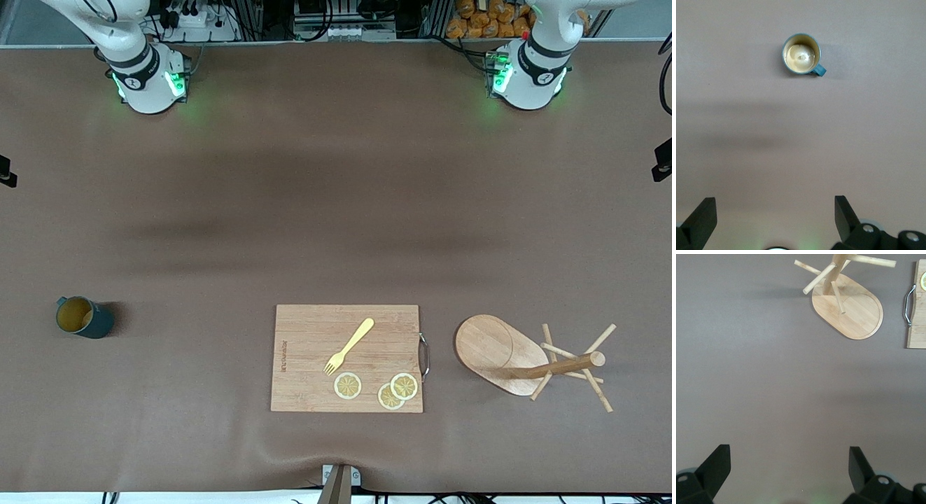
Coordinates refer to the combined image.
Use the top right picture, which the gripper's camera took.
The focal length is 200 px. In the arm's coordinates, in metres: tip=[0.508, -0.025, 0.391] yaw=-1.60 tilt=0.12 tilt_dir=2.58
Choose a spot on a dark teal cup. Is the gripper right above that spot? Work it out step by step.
Dark teal cup: at (801, 54)
Where the gripper would land: (793, 115)
Gap right in the picture: about 0.021 m
Gap up in the picture: about 0.160 m
Picture right, in the arm's axes = (cos(yaw), sin(yaw)) = (cos(-1.60), sin(-1.60)) = (-0.029, -1.000)
Picture up, in the arm's axes = (-sin(yaw), cos(yaw)) = (1.000, -0.029)
Move = gap right * picture right + gap up * picture up = 0.021 * (-0.029, -1.000) + 0.160 * (1.000, -0.029) = (0.159, -0.026) m
New position = tip + move = (0.508, -0.025) + (0.159, -0.026) = (0.667, -0.051) m
Length of the move = sqrt(0.159^2 + (-0.026)^2) = 0.161 m
Lined up (within 0.02 m)? 0.161 >= 0.02, so no
